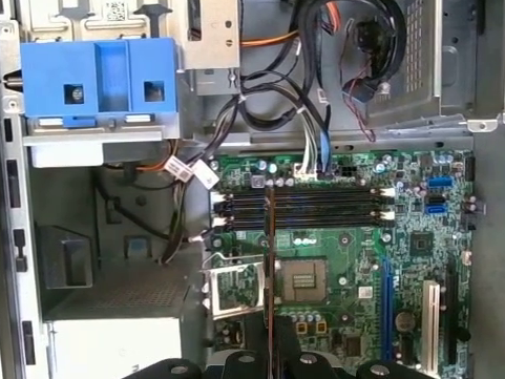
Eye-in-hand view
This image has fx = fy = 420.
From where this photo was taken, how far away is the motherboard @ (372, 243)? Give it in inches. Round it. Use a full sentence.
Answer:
The camera is separated from the motherboard @ (372, 243) by 15 in.
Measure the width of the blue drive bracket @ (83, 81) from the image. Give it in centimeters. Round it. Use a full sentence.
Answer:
The blue drive bracket @ (83, 81) measures 4 cm across.
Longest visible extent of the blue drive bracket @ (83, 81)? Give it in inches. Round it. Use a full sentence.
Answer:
The estimate for the length of the blue drive bracket @ (83, 81) is 3 in.
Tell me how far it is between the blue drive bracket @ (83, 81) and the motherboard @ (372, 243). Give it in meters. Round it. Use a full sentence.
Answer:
The actual distance between the blue drive bracket @ (83, 81) and the motherboard @ (372, 243) is close to 0.28 m.
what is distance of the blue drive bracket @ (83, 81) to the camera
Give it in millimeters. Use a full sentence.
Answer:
Looking through the camera, the blue drive bracket @ (83, 81) is about 219 mm away.
